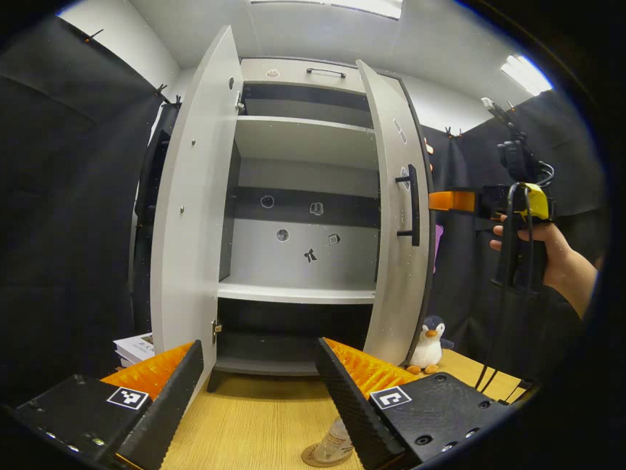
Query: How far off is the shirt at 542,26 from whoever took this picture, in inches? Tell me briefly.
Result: I can't find the shirt in this picture.
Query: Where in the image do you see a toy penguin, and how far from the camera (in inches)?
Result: 427,345, 23 inches
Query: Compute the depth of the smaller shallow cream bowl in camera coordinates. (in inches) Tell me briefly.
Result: I can't see the smaller shallow cream bowl here.
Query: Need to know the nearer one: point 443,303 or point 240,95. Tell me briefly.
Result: Point 240,95, I think.
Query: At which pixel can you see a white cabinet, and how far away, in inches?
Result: 298,252, 28 inches
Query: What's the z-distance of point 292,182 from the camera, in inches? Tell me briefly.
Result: That's 28 inches.
